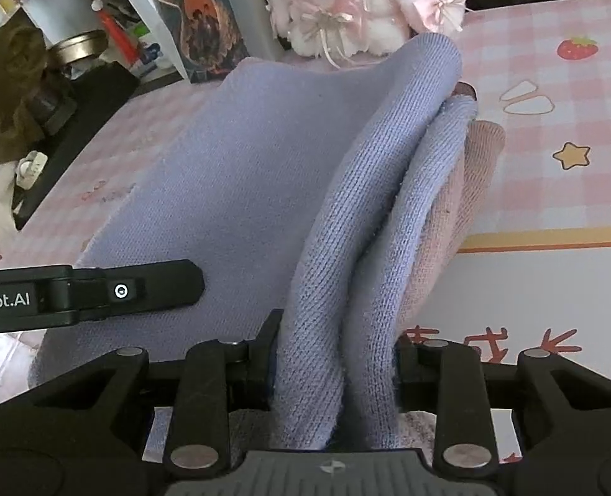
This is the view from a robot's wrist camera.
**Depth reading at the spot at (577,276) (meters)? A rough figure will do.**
about 0.21 meters

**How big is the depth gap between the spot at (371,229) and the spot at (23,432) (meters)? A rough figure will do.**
about 0.05 meters

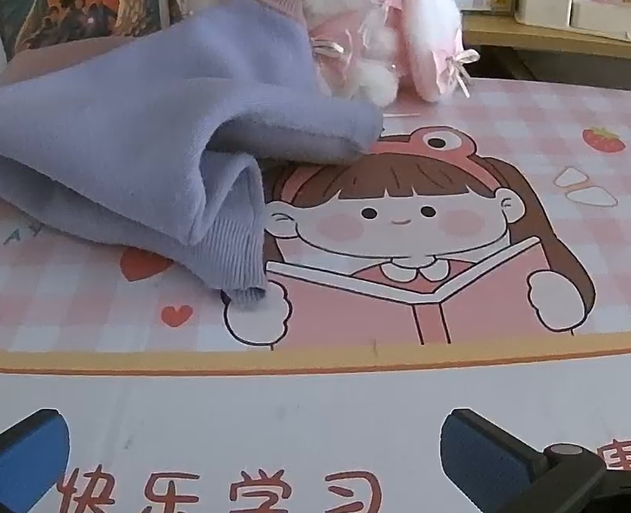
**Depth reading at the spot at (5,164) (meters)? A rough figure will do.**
about 0.31 meters

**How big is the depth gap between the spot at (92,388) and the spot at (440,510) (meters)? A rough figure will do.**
about 0.05 meters

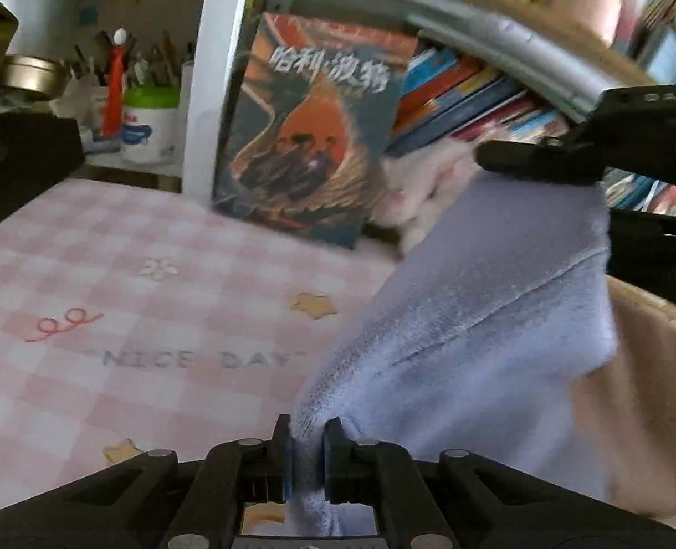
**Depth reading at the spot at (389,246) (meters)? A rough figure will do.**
about 0.47 meters

